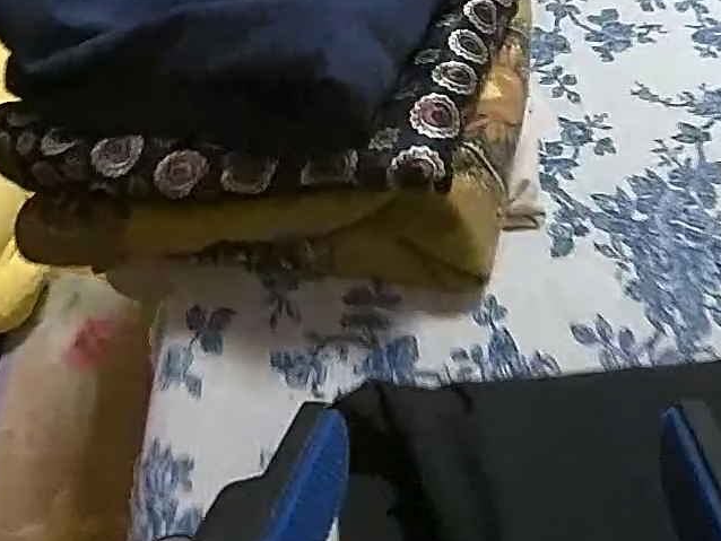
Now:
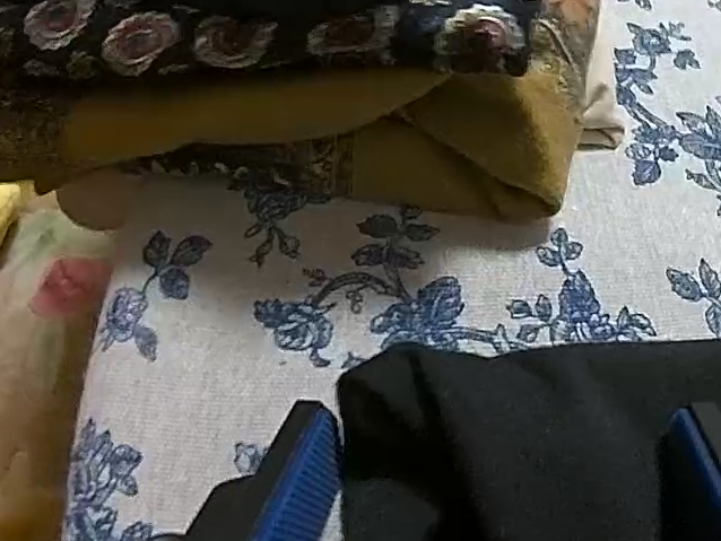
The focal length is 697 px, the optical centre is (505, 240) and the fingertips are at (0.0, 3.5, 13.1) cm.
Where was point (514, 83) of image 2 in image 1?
[444, 196]
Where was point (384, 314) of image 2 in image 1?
[363, 361]
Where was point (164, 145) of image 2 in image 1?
[200, 243]
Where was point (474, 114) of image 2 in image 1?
[421, 216]
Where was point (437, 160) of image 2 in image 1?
[398, 248]
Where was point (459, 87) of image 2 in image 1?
[408, 199]
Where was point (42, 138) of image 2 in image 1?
[103, 236]
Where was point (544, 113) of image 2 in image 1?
[470, 213]
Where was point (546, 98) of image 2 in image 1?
[472, 202]
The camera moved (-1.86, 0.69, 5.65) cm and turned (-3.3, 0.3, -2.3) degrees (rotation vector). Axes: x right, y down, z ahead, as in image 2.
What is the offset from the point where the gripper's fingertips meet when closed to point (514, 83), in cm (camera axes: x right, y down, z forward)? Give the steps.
Same point in image 1: (444, 196)
Lens distortion: small
With the camera's turn undone = (444, 196) rotated by (3.3, -0.3, 2.3) degrees = (443, 153)
Parallax in x = 443 - 514 = -71 px
Pixels from centre = 443 - 505 = -62 px
Depth = (focal length · move right - pixels from centre · move ahead) / parallax = (697 · (-1.86) - (-62) · 5.65) / (-71) = (-1296.42 - (-350.3)) / (-71) = -946.12 / (-71) = 13.3 cm
Right of the camera = (x - centre x) · depth / focal length = (514 - 505) · 13.3 / 697 = 0.2 cm
Down from the camera = (y - centre y) · depth / focal length = (83 - 240) · 13.3 / 697 = -3.0 cm
Offset = (right, down, depth) - fingertips = (0.2, -3.0, 13.3) - (0.0, 3.5, 13.1) = (0.2, -6.5, 0.2) cm
Would closing now pinch that exact spot? no
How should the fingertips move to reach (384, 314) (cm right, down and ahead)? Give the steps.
Same point in image 1: (363, 361)
Lens distortion: too large to triangulate
Estimated depth ≈ 13.7 cm
Right of the camera = (x - centre x) · depth / focal length = (384 - 505) · 13.7 / 697 = -2.4 cm
Down from the camera = (y - centre y) · depth / focal length = (314 - 240) · 13.7 / 697 = 1.5 cm
Offset = (right, down, depth) - fingertips = (-2.4, 1.5, 13.7) - (0.0, 3.5, 13.1) = (-2.4, -2.0, 0.6) cm
Would closing now pinch that exact spot? maybe
